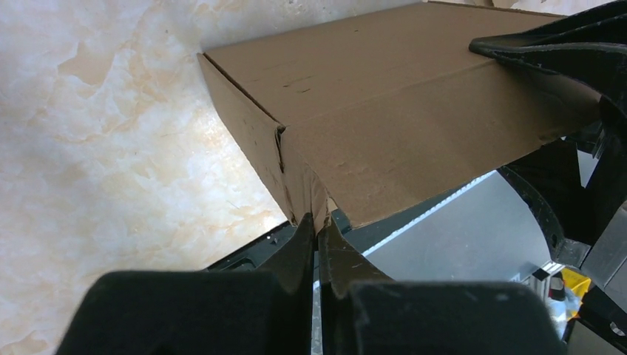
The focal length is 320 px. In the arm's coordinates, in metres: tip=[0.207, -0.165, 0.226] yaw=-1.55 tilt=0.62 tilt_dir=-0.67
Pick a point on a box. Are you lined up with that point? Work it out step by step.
Box: at (371, 115)
Spot straight below the gripper: (300, 198)
Gap right in the picture ≈ 0.038 m
Gap up in the picture ≈ 0.042 m
Picture right, in the arm's axes = (cos(yaw), sin(yaw)) = (cos(-1.55), sin(-1.55)) = (0.021, -1.000)
Picture up, in the arm's axes = (-sin(yaw), cos(yaw)) = (1.000, 0.021)
Move = gap right × picture right + gap up × picture up = 0.038 × (0.021, -1.000) + 0.042 × (1.000, 0.021) = (0.043, -0.037) m
Goal = tip + move = (0.207, -0.165) + (0.043, -0.037) = (0.250, -0.202) m
Distance to move = √(0.043² + (-0.037)²) = 0.057 m
Lined up (within 0.02 m)? 0.057 ≥ 0.02, so no
